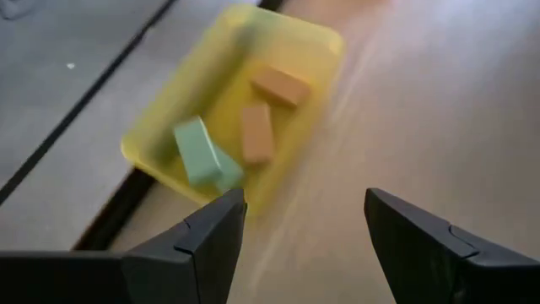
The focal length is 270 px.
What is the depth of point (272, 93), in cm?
27.3
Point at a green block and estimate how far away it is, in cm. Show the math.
Position in the image: (200, 154)
Edge pixels: (188, 121), (207, 182)
Span in the image = sqrt((207 - 188)^2 + (182 - 121)^2) = 64 px
Real span: about 4.4 cm
Distance = focal length * real span / span in the image = 270 * 4.4 / 64 = 18.6 cm
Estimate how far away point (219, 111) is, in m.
0.293
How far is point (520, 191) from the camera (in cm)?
22.4
